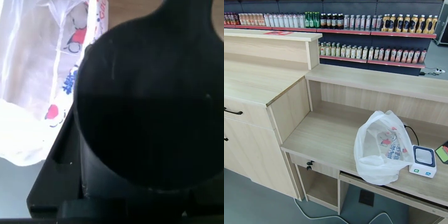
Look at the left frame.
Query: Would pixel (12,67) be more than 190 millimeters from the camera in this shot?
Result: yep
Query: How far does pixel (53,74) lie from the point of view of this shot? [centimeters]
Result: About 38.2 centimeters from the camera.
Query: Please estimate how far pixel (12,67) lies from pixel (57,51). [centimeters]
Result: I'd say 9.8 centimeters.
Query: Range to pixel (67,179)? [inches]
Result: I'd say 2.9 inches.
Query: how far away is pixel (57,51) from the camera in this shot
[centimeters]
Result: The depth is 38.7 centimeters.
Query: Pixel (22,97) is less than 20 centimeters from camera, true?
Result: nope
